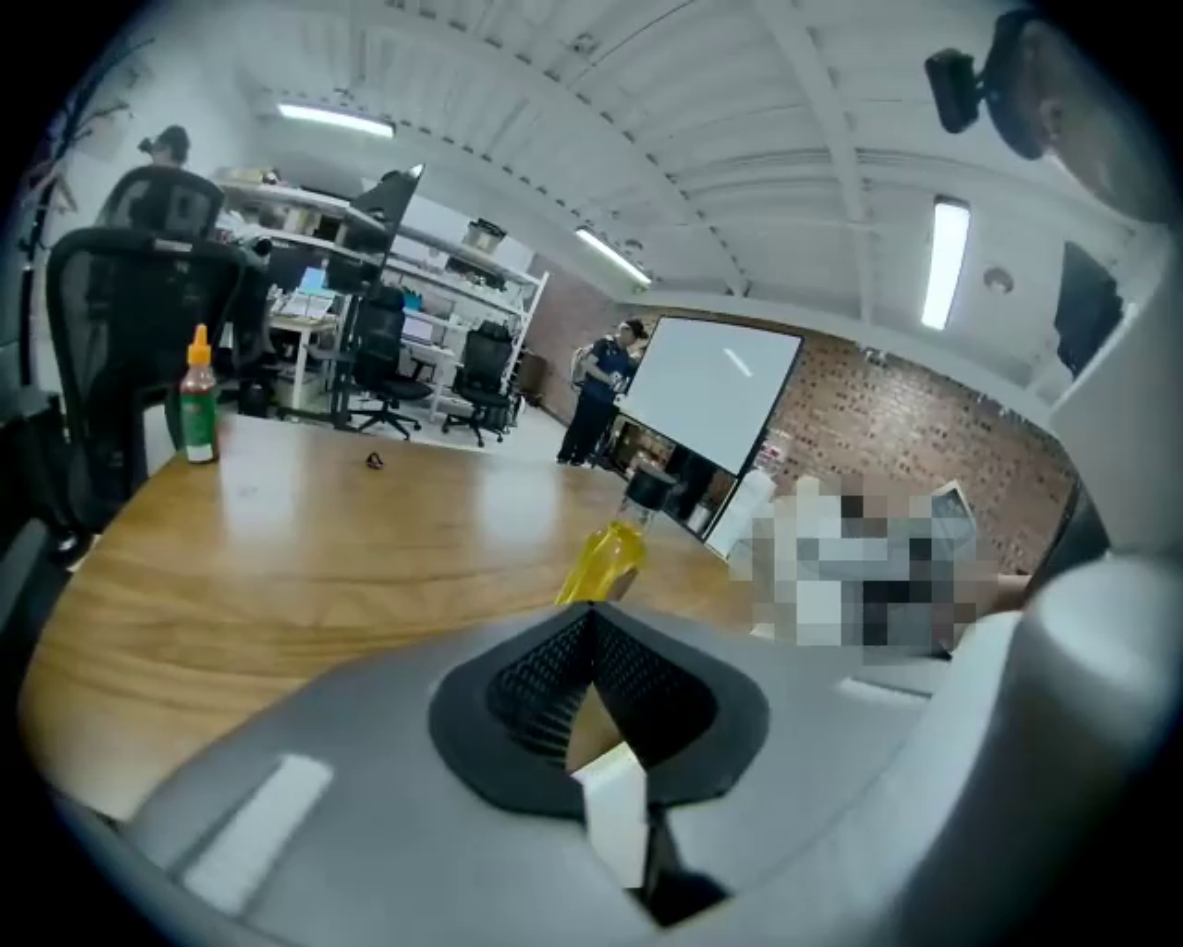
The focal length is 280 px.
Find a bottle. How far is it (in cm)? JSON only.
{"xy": [610, 563], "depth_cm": 21.6}
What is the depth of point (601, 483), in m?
0.776
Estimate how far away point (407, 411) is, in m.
2.555
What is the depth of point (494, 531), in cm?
38.4
